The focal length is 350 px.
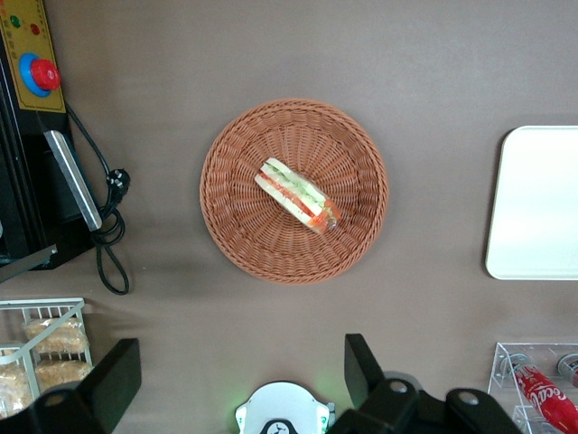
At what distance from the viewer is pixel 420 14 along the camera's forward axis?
20.84 inches

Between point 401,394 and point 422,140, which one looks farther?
point 422,140

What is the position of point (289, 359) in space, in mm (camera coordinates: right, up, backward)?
(-4, -269, -682)

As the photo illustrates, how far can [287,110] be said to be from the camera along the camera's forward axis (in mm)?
523

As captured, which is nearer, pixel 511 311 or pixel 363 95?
pixel 363 95

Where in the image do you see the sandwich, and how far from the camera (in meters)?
(296, 194), 0.498 meters

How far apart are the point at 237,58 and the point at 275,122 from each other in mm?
119

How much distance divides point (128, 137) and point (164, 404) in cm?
53.4

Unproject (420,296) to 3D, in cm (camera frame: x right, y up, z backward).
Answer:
(23.7, -13.7, -64.2)

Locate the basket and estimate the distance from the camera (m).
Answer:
(232, 242), 0.579 m

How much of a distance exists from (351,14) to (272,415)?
2.263 feet

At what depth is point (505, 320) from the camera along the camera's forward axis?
2.131 ft

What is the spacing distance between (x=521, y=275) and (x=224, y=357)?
57.2 centimetres

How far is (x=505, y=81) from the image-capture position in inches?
21.64

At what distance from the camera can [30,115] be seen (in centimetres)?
48.7

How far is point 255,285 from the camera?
2.118 ft

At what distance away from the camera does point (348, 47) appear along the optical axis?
543 mm

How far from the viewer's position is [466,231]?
0.611 metres
